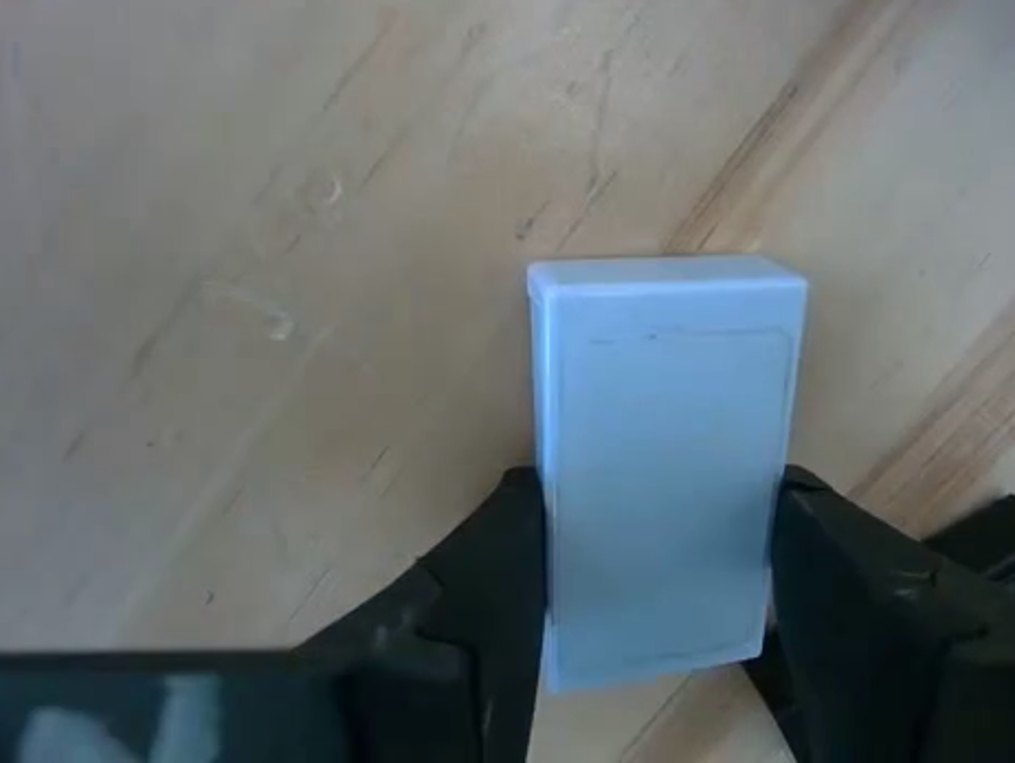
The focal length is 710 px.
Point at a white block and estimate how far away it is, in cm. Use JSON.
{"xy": [666, 333], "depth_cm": 8.5}
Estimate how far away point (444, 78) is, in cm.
8.4
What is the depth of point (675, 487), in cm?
9.2
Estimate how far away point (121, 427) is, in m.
0.090
